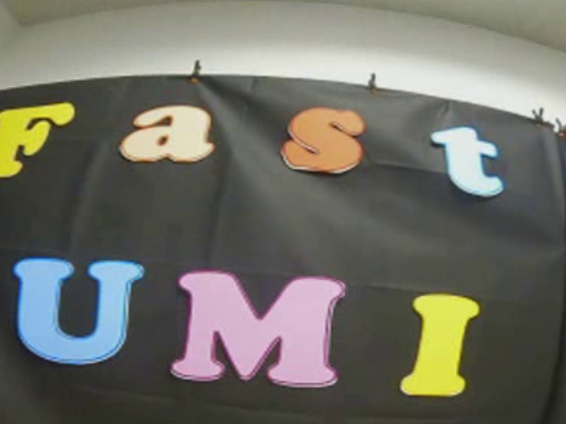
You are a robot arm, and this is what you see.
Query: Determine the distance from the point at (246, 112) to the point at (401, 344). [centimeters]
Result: 72.1 cm
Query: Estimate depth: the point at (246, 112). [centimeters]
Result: 98.4 cm
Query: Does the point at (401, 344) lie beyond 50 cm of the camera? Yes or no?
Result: yes
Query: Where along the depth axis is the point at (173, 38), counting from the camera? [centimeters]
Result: 114.9 cm
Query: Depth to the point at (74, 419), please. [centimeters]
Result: 71.6 cm
